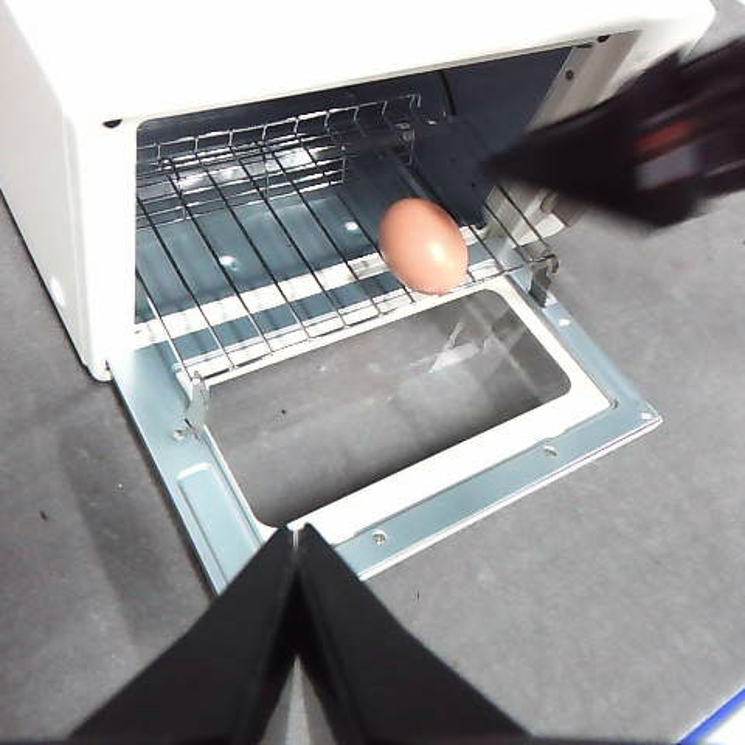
Along the line the hand is pointing, how far ahead of the fingertips does the oven lie?
Answer:
0.424 meters forward.
What is the distance between the camera and the egg?
Answer:
Around 0.405 meters.
How far is the oven displaced vertically from the end effector's aim, in the end effector frame?
Answer:
0.033 meters up in the tool frame.
left or right of the jaws: the egg
Answer:
Right, no doubt.
Is the oven on the gripper's right or left side?
Answer:
Left!
